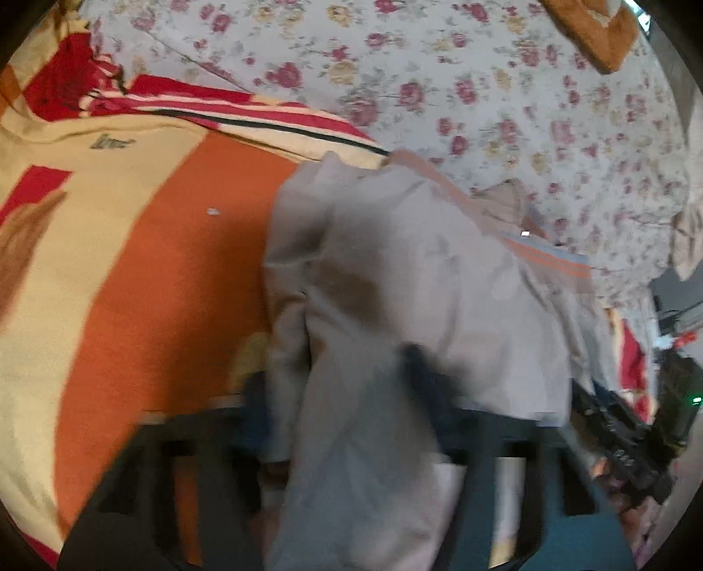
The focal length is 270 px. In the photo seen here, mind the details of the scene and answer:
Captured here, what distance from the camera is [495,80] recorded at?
185 mm

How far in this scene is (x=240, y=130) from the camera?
0.177 metres

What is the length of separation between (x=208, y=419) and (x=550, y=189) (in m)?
0.379

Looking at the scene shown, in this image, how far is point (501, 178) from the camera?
24.4 centimetres

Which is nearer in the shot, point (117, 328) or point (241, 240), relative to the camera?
point (117, 328)

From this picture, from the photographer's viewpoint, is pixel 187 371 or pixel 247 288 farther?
pixel 247 288

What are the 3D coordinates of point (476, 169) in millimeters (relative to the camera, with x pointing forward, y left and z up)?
(240, -134, 124)

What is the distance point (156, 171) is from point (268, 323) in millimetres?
127

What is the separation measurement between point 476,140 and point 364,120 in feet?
0.373

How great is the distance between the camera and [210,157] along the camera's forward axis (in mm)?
159

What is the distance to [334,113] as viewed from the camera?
0.204 meters

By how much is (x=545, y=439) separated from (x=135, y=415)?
0.146 meters

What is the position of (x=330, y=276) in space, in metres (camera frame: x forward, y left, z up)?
(0.112, 0.007, 0.005)

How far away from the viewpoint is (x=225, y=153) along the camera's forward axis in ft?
0.548

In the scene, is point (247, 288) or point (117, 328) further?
point (247, 288)

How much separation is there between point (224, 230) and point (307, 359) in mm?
88

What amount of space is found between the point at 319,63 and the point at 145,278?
21.5 cm

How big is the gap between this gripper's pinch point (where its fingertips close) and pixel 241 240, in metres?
0.085

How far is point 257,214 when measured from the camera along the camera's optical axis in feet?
0.504

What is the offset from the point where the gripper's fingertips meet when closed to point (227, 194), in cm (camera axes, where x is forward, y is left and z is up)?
(1.9, 7.4, 9.3)

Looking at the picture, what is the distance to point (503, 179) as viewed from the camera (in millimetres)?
244

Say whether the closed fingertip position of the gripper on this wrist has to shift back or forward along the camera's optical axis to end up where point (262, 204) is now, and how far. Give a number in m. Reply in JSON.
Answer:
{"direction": "forward", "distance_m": 0.028}

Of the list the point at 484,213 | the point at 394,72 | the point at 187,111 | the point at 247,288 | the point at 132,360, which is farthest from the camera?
the point at 484,213

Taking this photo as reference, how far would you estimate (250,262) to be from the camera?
136 mm

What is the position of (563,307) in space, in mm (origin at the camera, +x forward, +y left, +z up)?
(215, -223, -20)

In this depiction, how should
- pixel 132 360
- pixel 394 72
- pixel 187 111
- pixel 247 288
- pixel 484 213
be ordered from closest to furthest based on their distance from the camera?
1. pixel 132 360
2. pixel 247 288
3. pixel 187 111
4. pixel 394 72
5. pixel 484 213

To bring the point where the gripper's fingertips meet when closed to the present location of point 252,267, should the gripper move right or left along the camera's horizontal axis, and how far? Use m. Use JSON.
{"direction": "left", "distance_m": 0.050}
